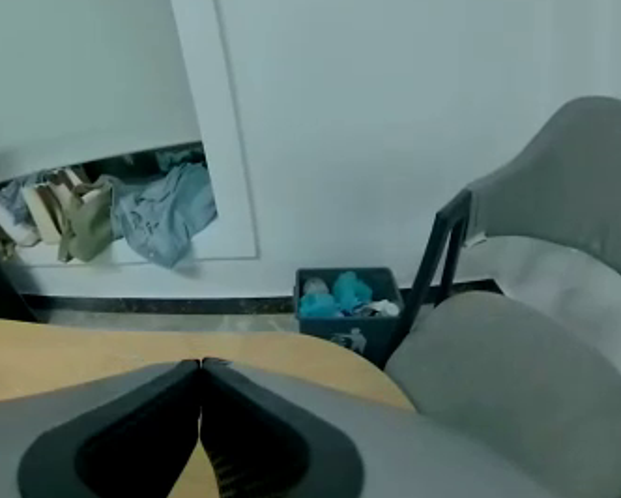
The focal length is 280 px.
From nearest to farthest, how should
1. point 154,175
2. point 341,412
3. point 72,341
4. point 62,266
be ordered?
1. point 341,412
2. point 72,341
3. point 62,266
4. point 154,175

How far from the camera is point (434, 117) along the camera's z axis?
2.270 feet

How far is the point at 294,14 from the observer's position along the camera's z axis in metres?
0.511

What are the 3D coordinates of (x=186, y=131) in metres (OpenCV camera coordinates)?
(-0.376, -0.373, 0.782)

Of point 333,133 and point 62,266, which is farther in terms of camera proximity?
point 62,266

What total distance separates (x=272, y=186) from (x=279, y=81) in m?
0.270

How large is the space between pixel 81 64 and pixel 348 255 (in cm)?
106.1

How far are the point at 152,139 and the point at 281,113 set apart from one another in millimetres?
463

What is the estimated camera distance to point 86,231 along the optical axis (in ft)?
2.166

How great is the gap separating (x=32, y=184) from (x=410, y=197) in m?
1.215

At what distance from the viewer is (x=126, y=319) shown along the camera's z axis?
0.961m

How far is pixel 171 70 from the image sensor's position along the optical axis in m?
0.662

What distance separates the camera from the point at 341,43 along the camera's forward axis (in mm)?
566

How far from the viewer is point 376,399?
0.377m

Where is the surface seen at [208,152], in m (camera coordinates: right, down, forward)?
(-0.249, -0.246, 0.657)

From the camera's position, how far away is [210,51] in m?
0.516

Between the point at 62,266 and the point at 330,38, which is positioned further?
the point at 62,266

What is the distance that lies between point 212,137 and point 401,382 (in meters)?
0.635

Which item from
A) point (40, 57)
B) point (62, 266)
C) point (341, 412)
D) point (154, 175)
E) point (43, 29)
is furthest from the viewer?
point (154, 175)

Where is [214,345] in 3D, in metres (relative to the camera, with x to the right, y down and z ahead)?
(-0.146, 0.159, 0.429)

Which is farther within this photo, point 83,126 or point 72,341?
point 83,126

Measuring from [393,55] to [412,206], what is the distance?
40.3 cm

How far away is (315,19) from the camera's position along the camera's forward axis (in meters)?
0.525
